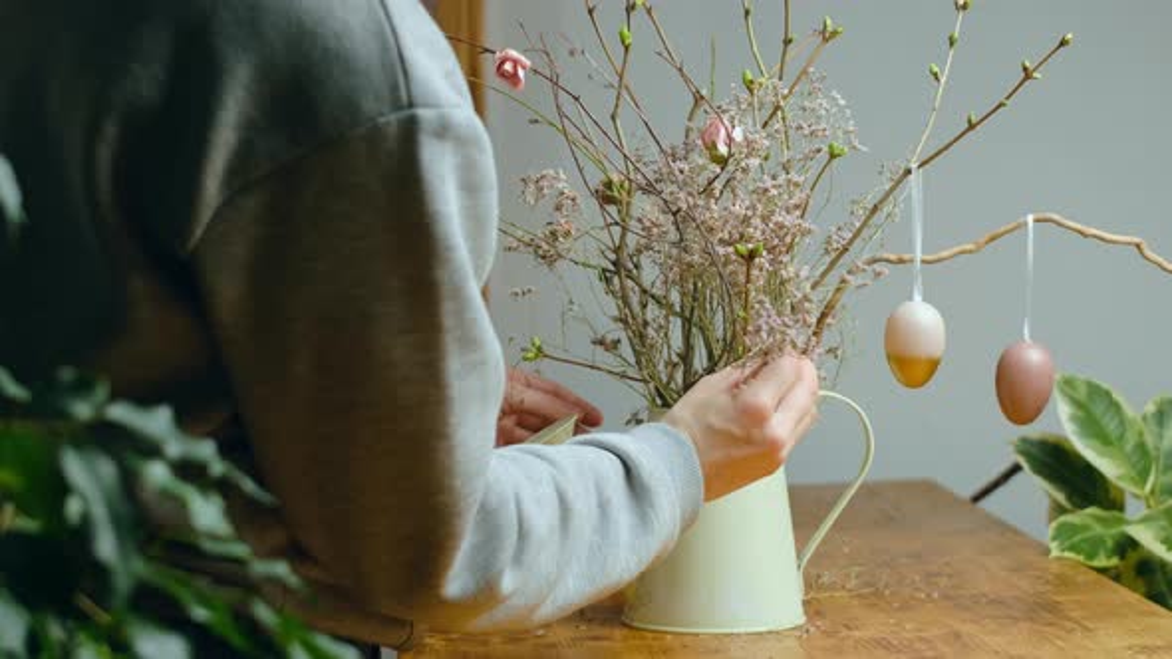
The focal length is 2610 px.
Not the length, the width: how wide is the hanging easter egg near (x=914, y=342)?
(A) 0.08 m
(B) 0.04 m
(B) 0.04 m
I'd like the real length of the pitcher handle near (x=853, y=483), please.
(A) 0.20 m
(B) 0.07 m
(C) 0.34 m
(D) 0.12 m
(D) 0.12 m
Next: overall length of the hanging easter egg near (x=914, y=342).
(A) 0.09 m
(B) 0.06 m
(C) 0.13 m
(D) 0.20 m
(B) 0.06 m
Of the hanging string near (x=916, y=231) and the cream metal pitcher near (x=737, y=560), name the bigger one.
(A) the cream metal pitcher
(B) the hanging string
(A) the cream metal pitcher
